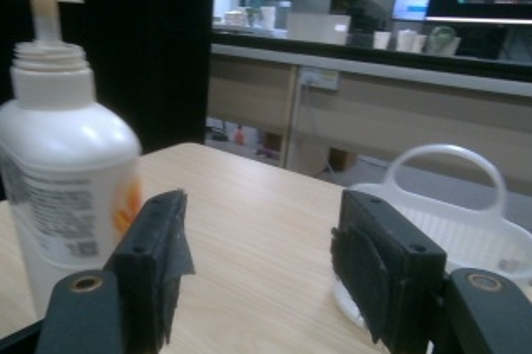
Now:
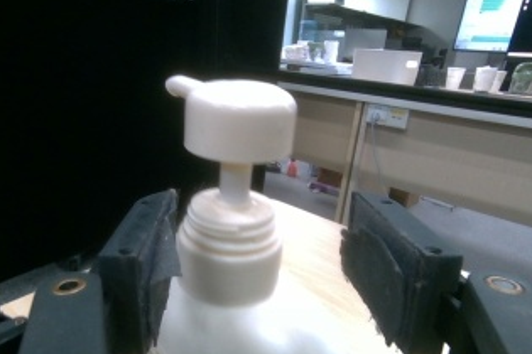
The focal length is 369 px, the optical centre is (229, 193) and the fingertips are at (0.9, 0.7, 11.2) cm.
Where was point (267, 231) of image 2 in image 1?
[69, 58]
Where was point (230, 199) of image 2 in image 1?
[44, 41]
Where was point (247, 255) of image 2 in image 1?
[51, 72]
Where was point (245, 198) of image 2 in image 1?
[56, 37]
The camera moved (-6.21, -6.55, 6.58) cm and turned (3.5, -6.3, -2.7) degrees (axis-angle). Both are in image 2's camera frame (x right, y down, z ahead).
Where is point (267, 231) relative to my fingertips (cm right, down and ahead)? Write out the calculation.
Same point in image 1: (69, 58)
Lens distortion: small
With the camera's turn undone = (69, 58) rotated by (-3.5, 6.3, 2.7) degrees = (123, 82)
Shift in y = 82 - 231 = -149 px
Pixels from centre = 82 - 193 = -111 px
Depth = (focal length * move down - pixels from centre * move ahead) / shift = (369 * (-6.55) - (-111) * 6.58) / (-149) = (-2416.95 - (-730.38)) / (-149) = -1686.57 / (-149) = 11.3 cm
Right of the camera = (x - centre x) * depth / focal length = (267 - 229) * 11.3 / 369 = 1.2 cm
Down from the camera = (y - centre y) * depth / focal length = (231 - 193) * 11.3 / 369 = 1.2 cm
From the fingertips = (right, down, depth) - fingertips = (1.2, 1.2, 11.3) - (0.9, 0.7, 11.2) = (0.3, 0.5, 0.1) cm
Between the fingers? yes
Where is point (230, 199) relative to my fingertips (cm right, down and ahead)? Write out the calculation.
Same point in image 1: (44, 41)
Lens distortion: small
With the camera's turn undone = (44, 41) rotated by (-3.5, 6.3, 2.7) degrees = (102, 66)
Shift in y = 66 - 199 = -133 px
Pixels from centre = 66 - 193 = -127 px
Depth = (focal length * move down - pixels from centre * move ahead) / shift = (369 * (-6.55) - (-127) * 6.58) / (-133) = (-2416.95 - (-835.66)) / (-133) = -1581.29 / (-133) = 11.9 cm
Right of the camera = (x - centre x) * depth / focal length = (230 - 229) * 11.9 / 369 = 0.0 cm
Down from the camera = (y - centre y) * depth / focal length = (199 - 193) * 11.9 / 369 = 0.2 cm
From the fingertips = (right, down, depth) - fingertips = (0.0, 0.2, 11.9) - (0.9, 0.7, 11.2) = (-0.9, -0.5, 0.7) cm
Between the fingers? maybe
